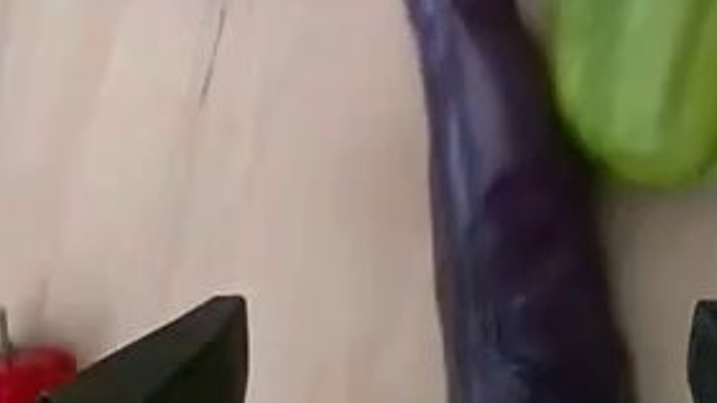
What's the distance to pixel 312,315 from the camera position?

~21.5 cm.

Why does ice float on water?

Ice floats because it is less dense than liquid water.

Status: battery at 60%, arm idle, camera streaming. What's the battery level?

60%

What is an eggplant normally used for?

Cooking and eating

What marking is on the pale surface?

A thin dark streak

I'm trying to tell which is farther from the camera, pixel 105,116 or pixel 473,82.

Pixel 105,116.

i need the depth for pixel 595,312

~17.8 cm.

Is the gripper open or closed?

The gripper is open.

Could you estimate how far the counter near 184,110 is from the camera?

~21.2 cm.

